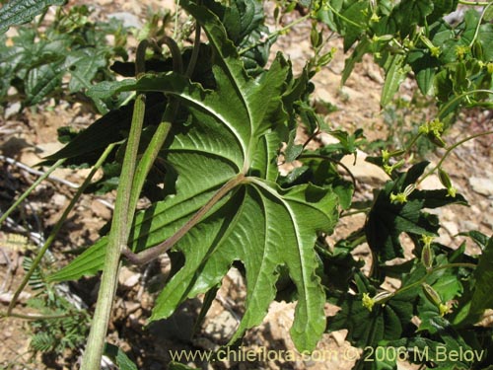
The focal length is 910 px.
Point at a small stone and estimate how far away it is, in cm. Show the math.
Pixel: (364, 169)
Edge pixels: (342, 158), (387, 180)
Apparent size = sqrt((387 - 342)^2 + (180 - 158)^2) = 50 px
Physical size ≈ 2.7 cm
Depth = focal length * physical size / apparent size = 910 * 2.7 / 50 = 49.1 cm
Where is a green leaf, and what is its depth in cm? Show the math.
Pixel: (403, 214)
Edge pixels: (370, 247), (446, 189)
Apparent size = sqrt((446 - 370)^2 + (247 - 189)^2) = 96 px
Physical size ≈ 3.1 cm
Depth = focal length * physical size / apparent size = 910 * 3.1 / 96 = 29.4 cm
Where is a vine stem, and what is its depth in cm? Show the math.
Pixel: (58, 228)
Edge pixels: (7, 315), (113, 143)
Apparent size = sqrt((113 - 7)^2 + (315 - 143)^2) = 202 px
Physical size ≈ 6.7 cm
Depth = focal length * physical size / apparent size = 910 * 6.7 / 202 = 30.2 cm
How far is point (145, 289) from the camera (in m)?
0.397
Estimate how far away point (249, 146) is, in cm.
27.1
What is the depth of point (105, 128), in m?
0.302
